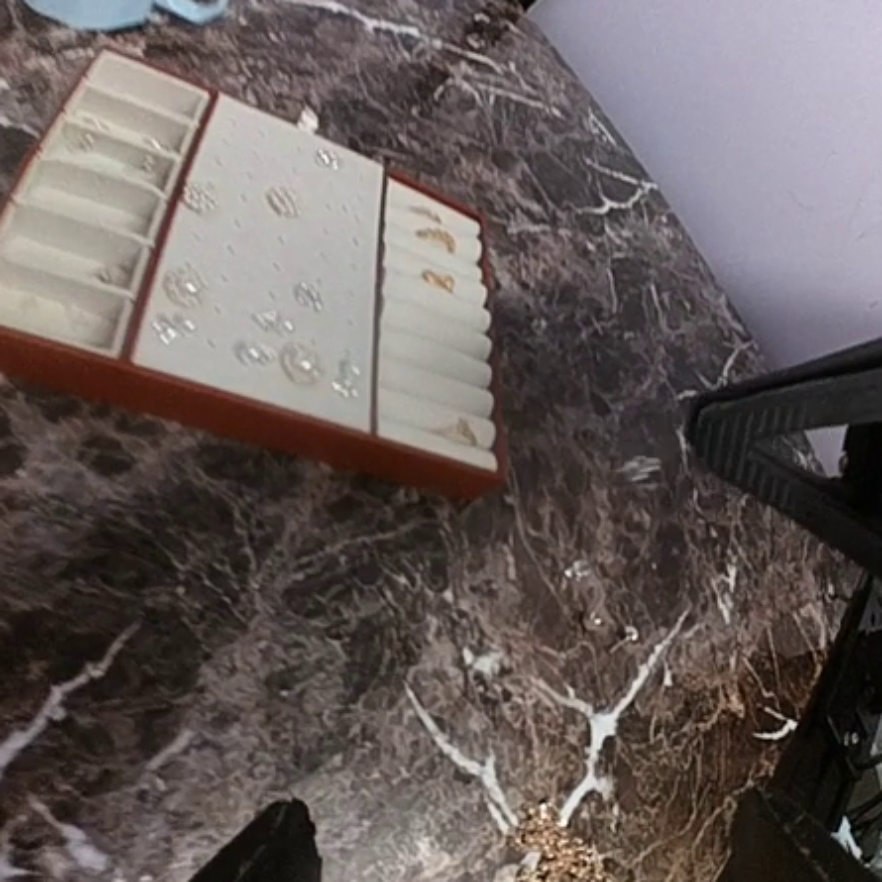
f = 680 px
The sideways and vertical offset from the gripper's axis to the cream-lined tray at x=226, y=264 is 0.11 meters to the left and 0.07 meters up.
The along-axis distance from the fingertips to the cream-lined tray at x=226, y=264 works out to 0.17 meters.
